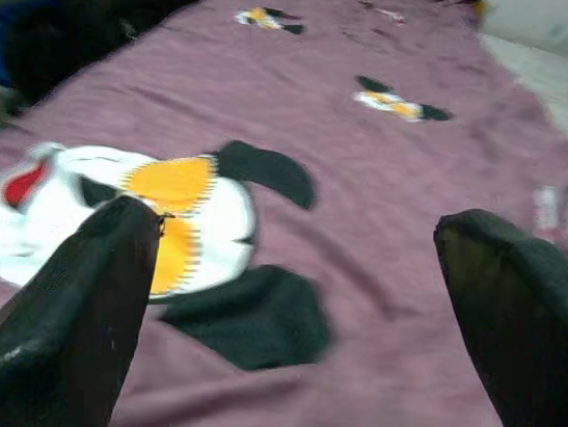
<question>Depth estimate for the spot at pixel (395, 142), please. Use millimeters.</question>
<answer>467 mm.</answer>
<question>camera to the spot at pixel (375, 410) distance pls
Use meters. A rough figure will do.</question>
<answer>0.15 m.</answer>
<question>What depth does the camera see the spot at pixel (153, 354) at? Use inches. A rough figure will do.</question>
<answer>7 in.</answer>
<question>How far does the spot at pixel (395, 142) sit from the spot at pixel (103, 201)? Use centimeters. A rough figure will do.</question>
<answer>31 cm.</answer>
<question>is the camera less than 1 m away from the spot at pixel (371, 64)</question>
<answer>Yes.</answer>
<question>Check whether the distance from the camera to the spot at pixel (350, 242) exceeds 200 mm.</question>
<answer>Yes.</answer>
